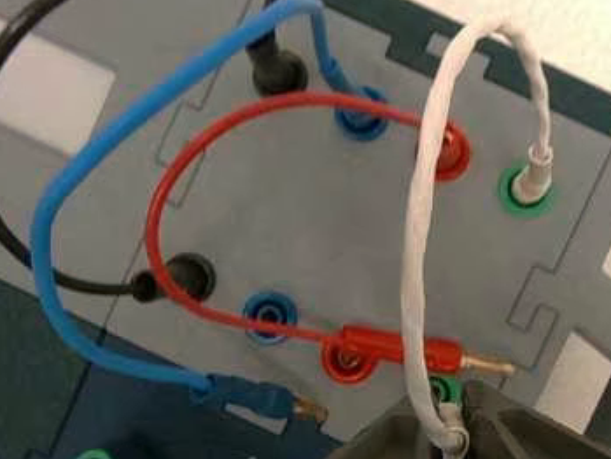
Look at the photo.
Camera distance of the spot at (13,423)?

Roughly 20.7 centimeters from the viewpoint.

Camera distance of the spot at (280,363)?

Roughly 19.4 centimeters from the viewpoint.

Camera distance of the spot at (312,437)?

Roughly 19.2 centimeters from the viewpoint.

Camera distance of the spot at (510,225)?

Roughly 18.5 centimeters from the viewpoint.

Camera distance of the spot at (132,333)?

Roughly 20.2 centimeters from the viewpoint.

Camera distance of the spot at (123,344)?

Roughly 20.2 centimeters from the viewpoint.

